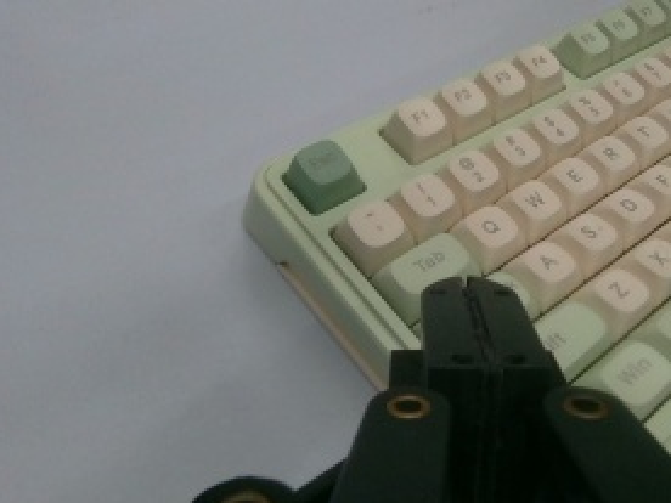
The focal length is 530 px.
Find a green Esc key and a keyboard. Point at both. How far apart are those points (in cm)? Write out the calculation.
Green Esc key: pixel (324, 181), depth ≈ 15.5 cm
Keyboard: pixel (660, 171), depth ≈ 17.5 cm
Offset in the image plane ≈ 10.9 cm
Depth offset = 17.5 − 15.5 = 2.0 cm
Straight-line distance = √(offset in the image plane² + depth offset²) = √(10.9² + 2.0²) = 11.1 cm
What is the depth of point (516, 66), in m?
0.195
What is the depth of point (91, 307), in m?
0.170
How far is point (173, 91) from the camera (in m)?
0.237
